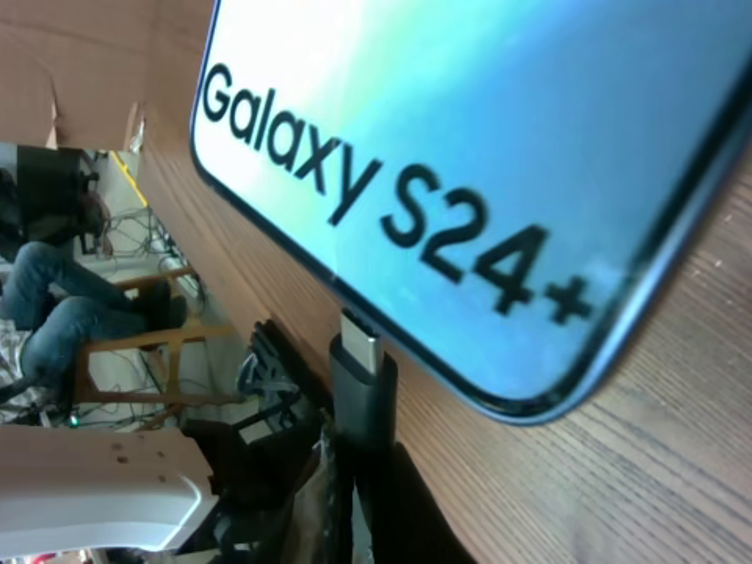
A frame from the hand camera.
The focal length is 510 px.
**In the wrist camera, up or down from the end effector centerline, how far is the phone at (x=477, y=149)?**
up 6.2 centimeters

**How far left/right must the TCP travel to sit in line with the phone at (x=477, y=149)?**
right 1.0 centimeters

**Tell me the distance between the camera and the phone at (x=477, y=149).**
roughly 4.7 centimeters

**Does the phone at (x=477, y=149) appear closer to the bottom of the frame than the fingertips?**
no

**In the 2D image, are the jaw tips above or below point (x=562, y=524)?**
above

